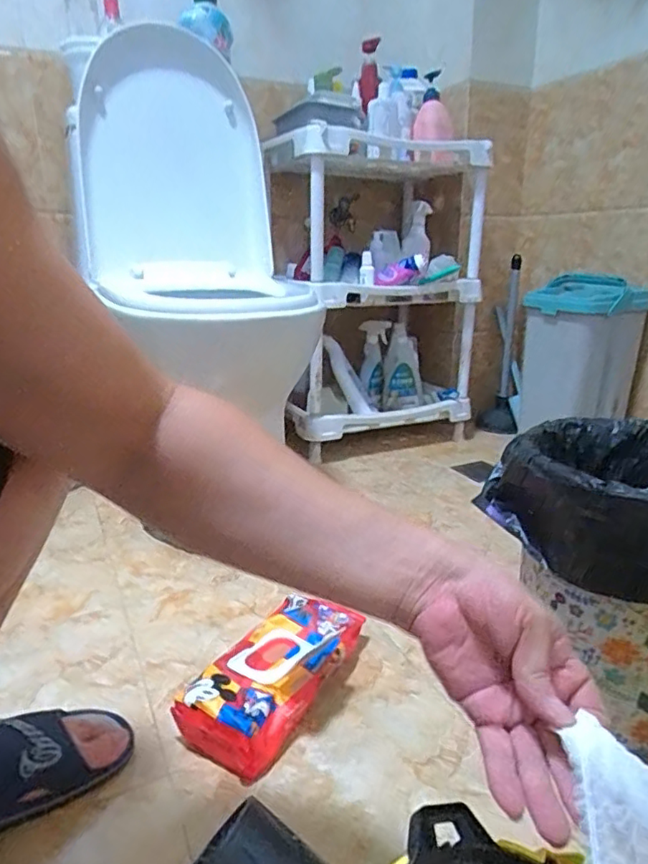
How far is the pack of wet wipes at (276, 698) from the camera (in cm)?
64.5
